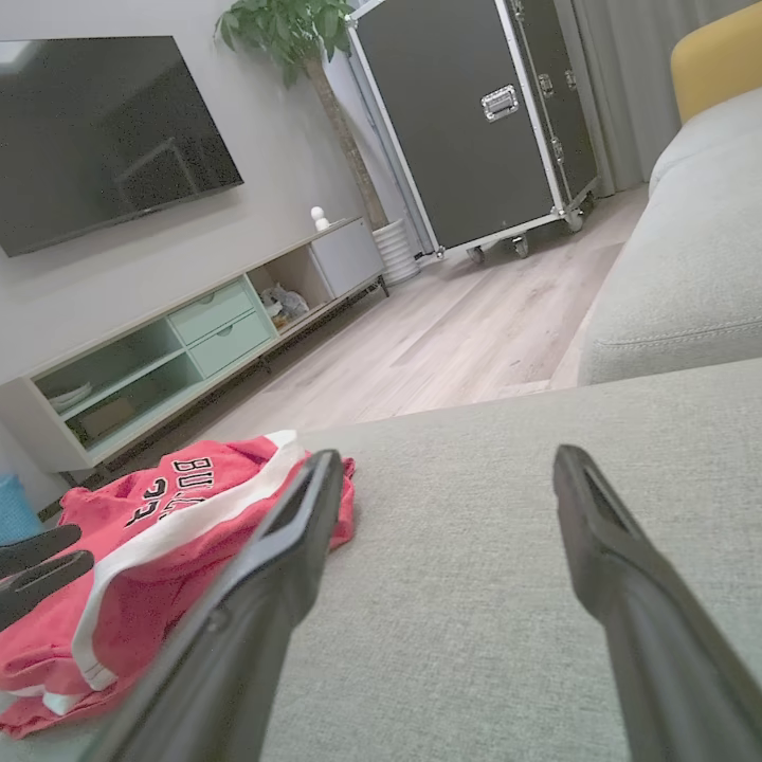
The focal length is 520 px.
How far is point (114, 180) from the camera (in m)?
2.12
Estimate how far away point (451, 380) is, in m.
1.56
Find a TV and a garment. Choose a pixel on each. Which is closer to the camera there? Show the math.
TV: pixel (71, 128), depth ≈ 198.7 cm
Garment: pixel (169, 520), depth ≈ 28.1 cm
Comparison: 28.1 < 198.7
Answer: garment
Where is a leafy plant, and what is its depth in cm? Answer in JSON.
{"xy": [292, 30], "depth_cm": 280.7}
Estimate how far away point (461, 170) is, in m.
2.50
